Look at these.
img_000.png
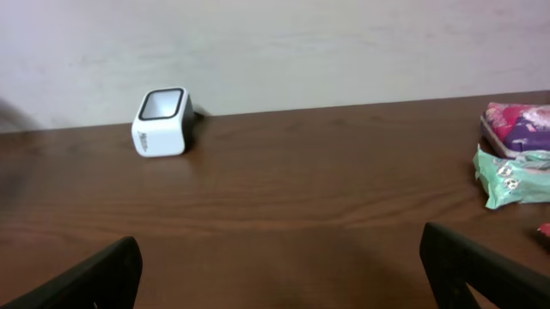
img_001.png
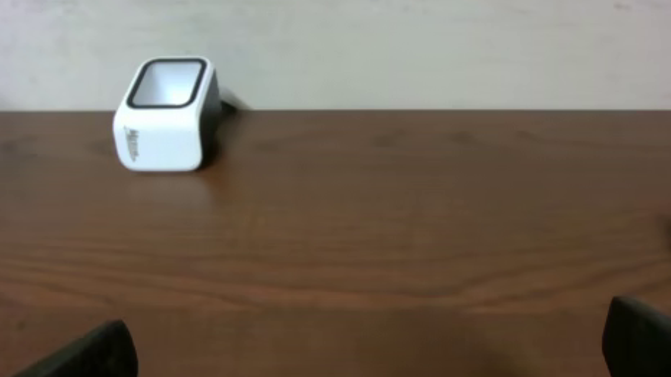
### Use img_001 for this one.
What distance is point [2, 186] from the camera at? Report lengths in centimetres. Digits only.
48.1

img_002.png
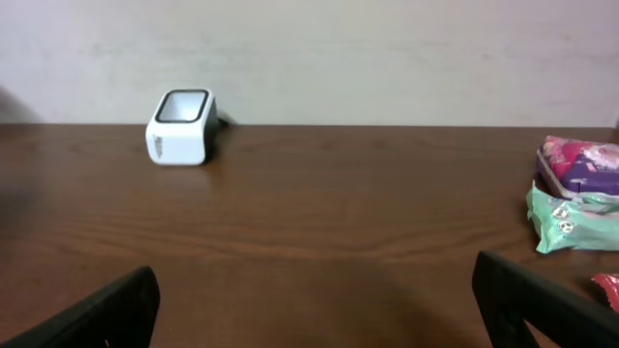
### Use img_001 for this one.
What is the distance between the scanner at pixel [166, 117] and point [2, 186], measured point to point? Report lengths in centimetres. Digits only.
18.4

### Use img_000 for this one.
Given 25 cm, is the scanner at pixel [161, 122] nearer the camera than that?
Nope.

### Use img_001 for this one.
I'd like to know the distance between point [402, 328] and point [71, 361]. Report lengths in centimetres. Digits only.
25.4

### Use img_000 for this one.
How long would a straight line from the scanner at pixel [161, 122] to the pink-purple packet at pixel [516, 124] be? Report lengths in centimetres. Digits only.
51.5

